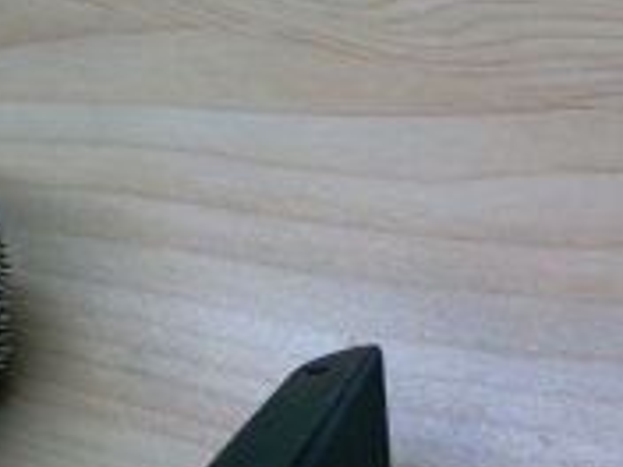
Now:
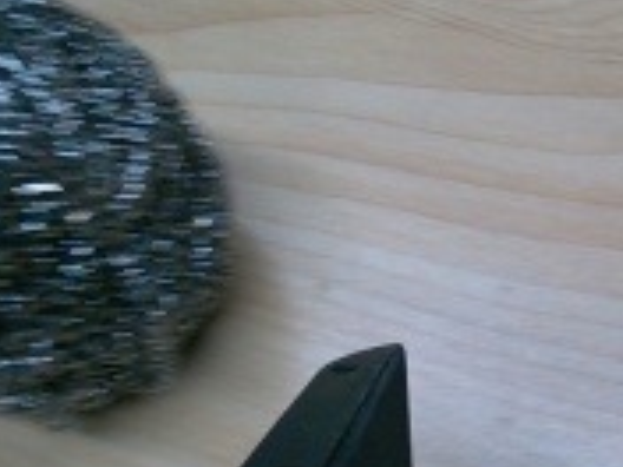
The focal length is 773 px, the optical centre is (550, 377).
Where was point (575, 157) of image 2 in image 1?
[432, 186]
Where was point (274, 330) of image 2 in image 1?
[74, 413]
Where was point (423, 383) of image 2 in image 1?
out of view
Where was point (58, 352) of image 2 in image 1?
out of view
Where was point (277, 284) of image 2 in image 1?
[80, 356]
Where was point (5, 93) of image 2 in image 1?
out of view
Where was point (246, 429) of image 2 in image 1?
out of view
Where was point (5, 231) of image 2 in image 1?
out of view
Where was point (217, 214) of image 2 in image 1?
out of view
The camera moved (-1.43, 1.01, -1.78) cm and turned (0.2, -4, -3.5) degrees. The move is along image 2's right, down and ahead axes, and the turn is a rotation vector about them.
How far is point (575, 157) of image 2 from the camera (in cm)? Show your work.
In image 1: (432, 186)
Lens distortion: small
With the camera's turn undone = (432, 186) rotated by (-0.2, 4, 3.5) degrees = (498, 185)
Disparity in x = 498 - 575 = -77 px
Pixels from centre = 498 - 550 = -52 px
Depth = (focal length * move right - pixels from centre * move ahead) / disparity = (773 * (-1.43) - (-52) * (-1.78)) / (-77) = (-1105.39 - 92.56) / (-77) = -1197.95 / (-77) = 15.6 cm
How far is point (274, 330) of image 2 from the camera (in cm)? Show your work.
In image 1: (74, 413)
Lens distortion: small
With the camera's turn undone = (74, 413) rotated by (-0.2, 4, 3.5) degrees = (144, 388)
Disparity in x = 144 - 274 = -130 px
Pixels from centre = 144 - 550 = -406 px
Depth = (focal length * move right - pixels from centre * move ahead) / disparity = (773 * (-1.43) - (-406) * (-1.78)) / (-130) = (-1105.39 - 722.68) / (-130) = -1828.07 / (-130) = 14.1 cm
